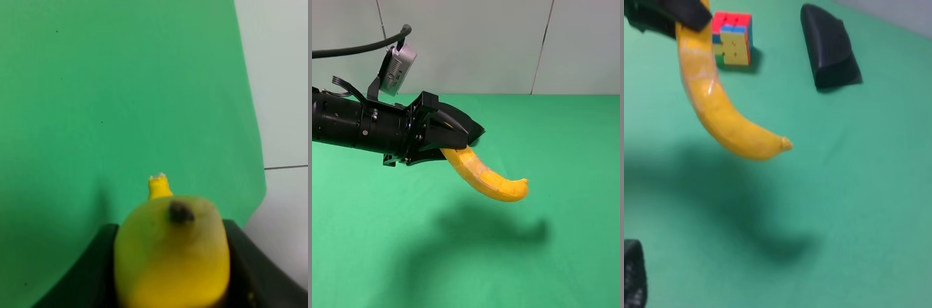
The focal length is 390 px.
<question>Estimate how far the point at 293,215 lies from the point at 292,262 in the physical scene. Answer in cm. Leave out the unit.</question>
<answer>7.3</answer>
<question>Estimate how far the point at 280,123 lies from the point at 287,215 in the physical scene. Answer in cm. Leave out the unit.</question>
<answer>13.1</answer>
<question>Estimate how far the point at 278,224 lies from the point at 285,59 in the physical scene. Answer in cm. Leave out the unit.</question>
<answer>22.5</answer>
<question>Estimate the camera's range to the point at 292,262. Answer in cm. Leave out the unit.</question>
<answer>56.4</answer>
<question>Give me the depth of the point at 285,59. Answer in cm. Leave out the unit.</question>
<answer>47.8</answer>
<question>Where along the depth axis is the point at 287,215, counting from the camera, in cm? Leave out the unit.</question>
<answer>54.4</answer>
